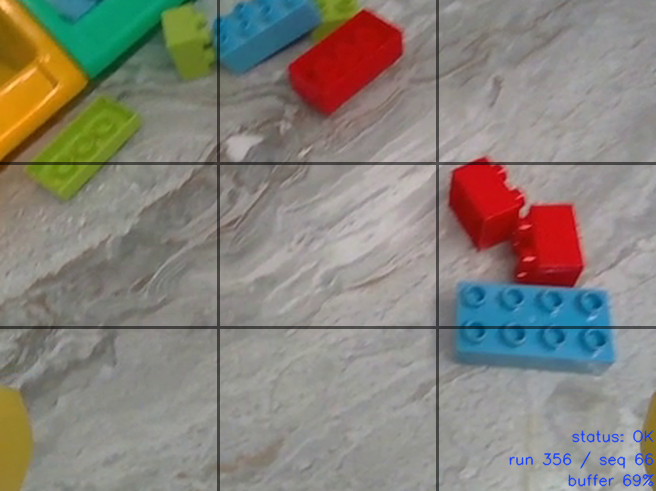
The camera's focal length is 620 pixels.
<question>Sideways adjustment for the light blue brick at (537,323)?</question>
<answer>right: 8.6 cm</answer>
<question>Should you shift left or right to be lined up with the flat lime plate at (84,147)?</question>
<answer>left</answer>
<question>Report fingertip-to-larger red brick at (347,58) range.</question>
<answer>28.1 cm</answer>
